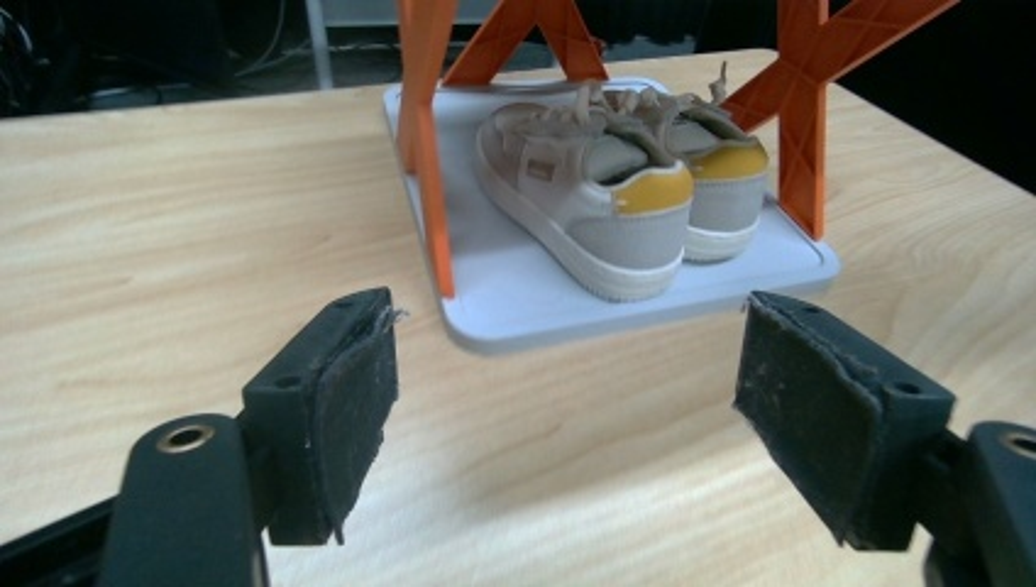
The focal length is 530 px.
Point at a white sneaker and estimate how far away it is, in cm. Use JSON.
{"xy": [580, 177], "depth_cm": 25.8}
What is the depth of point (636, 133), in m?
0.276
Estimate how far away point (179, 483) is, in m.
0.055
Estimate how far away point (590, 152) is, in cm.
26.4
